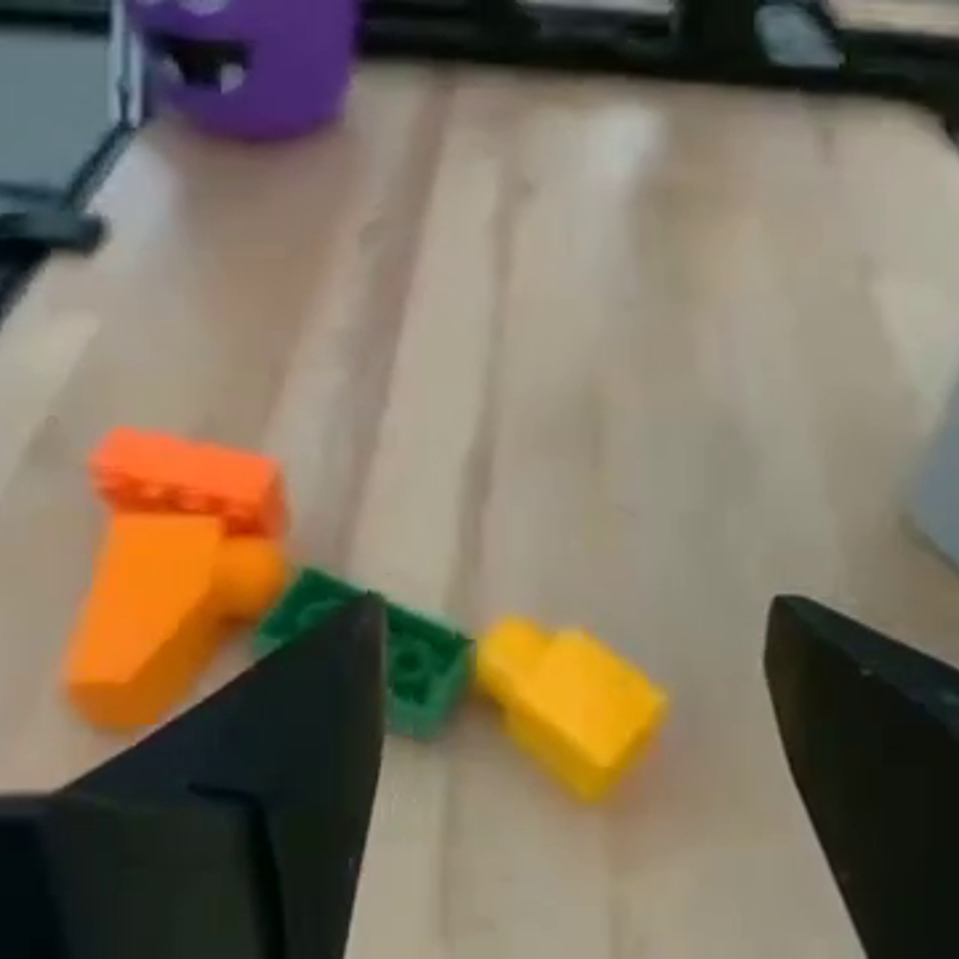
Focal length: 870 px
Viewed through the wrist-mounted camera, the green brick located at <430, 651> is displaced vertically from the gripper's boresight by 8.9 centimetres down.
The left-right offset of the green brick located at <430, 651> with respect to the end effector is 3.5 centimetres left.
